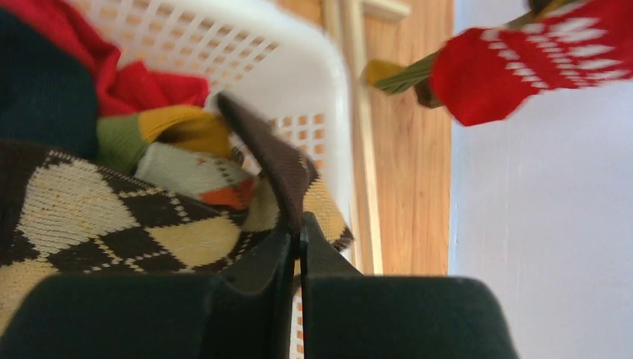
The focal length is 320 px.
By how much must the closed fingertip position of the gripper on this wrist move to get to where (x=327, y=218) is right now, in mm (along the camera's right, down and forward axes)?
(12, -1, -4)

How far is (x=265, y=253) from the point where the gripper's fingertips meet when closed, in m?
0.055

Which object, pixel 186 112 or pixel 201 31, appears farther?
pixel 201 31

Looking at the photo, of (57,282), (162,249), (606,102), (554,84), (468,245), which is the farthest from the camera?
(468,245)

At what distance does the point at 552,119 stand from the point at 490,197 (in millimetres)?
144

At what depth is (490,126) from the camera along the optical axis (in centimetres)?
52.9

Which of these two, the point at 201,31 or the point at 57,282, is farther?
the point at 201,31

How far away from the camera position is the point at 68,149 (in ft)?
0.435

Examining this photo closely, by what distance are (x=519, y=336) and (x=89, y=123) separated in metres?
0.611

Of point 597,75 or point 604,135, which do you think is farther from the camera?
point 604,135

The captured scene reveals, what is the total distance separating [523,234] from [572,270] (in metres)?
0.074

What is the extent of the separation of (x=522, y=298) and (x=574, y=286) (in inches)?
2.85

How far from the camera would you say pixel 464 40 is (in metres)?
0.198

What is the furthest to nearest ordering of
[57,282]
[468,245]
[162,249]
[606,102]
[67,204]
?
[468,245] > [606,102] > [162,249] > [67,204] > [57,282]

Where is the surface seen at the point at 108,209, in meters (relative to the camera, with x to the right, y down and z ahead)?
(-0.082, 0.013, 0.127)

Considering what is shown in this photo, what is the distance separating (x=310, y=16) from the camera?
1.090 feet

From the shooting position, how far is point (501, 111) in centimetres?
23.0

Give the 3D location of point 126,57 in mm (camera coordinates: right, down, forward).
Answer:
(-103, -66, 175)

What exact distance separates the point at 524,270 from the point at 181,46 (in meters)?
0.551

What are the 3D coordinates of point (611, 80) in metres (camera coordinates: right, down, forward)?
(0.172, -0.056, 0.184)

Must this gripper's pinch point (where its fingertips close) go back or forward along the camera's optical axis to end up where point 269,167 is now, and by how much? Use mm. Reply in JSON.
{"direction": "back", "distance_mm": 25}

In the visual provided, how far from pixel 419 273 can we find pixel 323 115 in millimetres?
370

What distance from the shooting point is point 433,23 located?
503mm

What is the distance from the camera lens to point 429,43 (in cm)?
49.8

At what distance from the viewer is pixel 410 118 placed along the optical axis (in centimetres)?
46.7

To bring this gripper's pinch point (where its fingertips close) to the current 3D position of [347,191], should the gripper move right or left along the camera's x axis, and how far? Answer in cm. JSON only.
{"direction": "right", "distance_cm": 2.9}

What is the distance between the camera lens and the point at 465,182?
0.558 m
